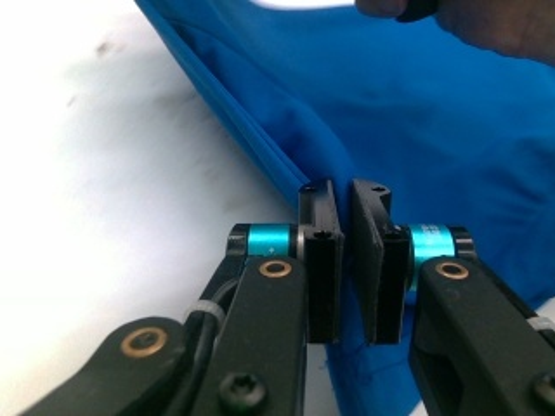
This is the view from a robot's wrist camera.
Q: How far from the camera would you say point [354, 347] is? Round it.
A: around 4 inches
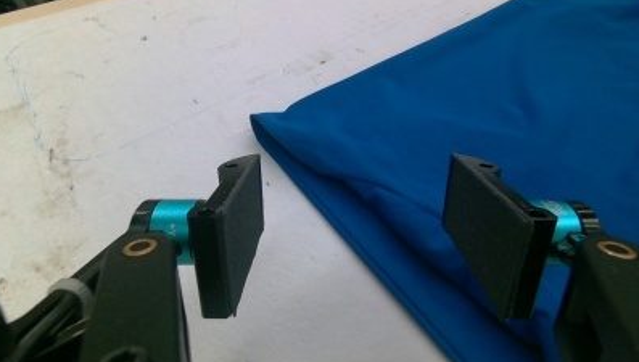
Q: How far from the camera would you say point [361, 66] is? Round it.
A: around 10 inches
